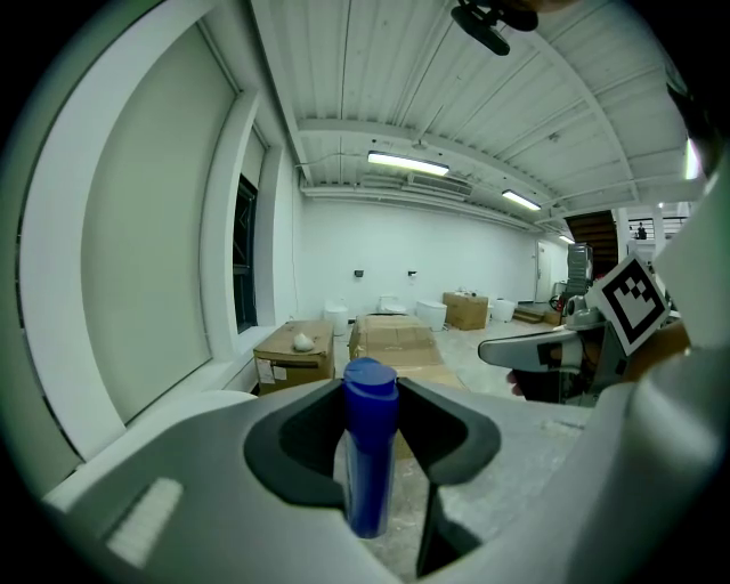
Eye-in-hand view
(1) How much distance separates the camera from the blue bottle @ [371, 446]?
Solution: About 8 centimeters.
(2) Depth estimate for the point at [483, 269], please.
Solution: About 376 centimeters.
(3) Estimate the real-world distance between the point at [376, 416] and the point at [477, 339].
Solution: About 323 centimeters.
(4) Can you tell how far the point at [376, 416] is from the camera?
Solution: About 8 centimeters.
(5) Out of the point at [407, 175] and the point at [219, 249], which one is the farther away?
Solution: The point at [407, 175].
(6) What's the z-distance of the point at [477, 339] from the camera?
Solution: About 263 centimeters.
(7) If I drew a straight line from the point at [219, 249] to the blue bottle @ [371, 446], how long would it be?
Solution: About 131 centimeters.
